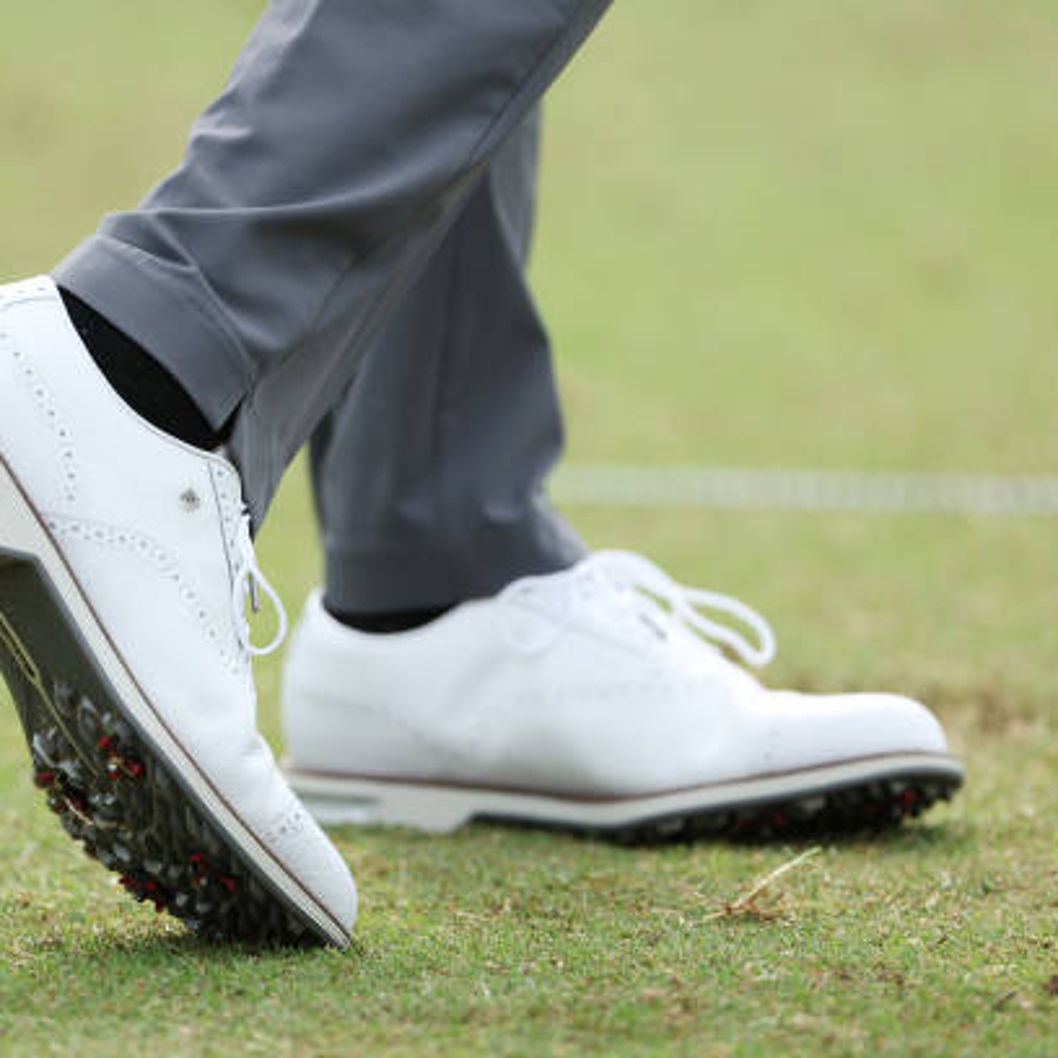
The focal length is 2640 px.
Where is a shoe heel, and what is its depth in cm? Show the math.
Position in the image: (379, 802)
Opposite edges: (291, 787), (473, 815)
Span in pixels = √((473 − 291)² + (815 − 787)²) = 184 px
Physical span ≈ 8.3 cm
Depth = focal length × physical span / span in pixels = 2640 × 8.3 / 184 = 119.1 cm
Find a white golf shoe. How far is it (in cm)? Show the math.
Position in the image: (595, 719)
Opposite edges: (283, 693), (958, 766)
Span in pixels = √((958 − 283)² + (766 − 693)²) = 679 px
Physical span ≈ 29.8 cm
Depth = focal length × physical span / span in pixels = 2640 × 29.8 / 679 = 115.9 cm
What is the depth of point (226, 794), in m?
0.918
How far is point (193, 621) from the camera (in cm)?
93.2
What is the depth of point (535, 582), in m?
1.169
